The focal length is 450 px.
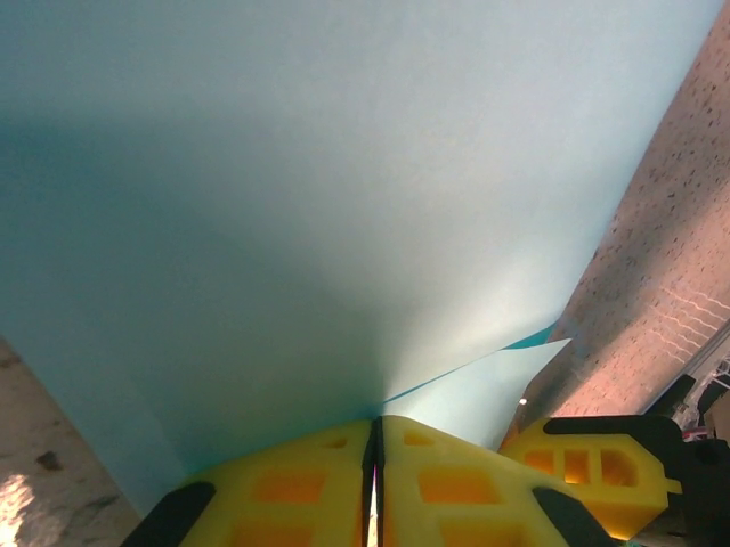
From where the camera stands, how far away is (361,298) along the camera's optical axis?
6.9 centimetres

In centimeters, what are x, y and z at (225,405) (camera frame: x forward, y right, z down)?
(6.2, -2.0, 1.9)

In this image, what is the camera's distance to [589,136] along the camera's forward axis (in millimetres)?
87

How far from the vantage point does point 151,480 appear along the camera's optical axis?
62 mm

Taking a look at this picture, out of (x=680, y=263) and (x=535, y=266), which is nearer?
(x=535, y=266)

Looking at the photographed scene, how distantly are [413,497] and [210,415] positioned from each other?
0.030 m

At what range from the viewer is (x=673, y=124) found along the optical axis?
11.5 cm

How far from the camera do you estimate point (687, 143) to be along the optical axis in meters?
0.128

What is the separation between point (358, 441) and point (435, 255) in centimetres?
3.4

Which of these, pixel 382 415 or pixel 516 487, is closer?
pixel 516 487

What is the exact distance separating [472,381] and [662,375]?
11.74 inches

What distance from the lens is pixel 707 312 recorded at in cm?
31.5

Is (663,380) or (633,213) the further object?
(663,380)

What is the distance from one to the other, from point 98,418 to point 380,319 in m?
0.042

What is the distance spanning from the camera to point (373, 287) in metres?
0.069

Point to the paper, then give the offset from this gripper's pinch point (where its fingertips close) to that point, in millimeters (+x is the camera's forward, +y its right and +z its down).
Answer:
(343, 204), offset (-36, -4, -43)

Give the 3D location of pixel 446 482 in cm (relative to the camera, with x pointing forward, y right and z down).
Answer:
(6.9, 1.3, 3.3)

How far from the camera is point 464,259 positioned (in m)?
0.080
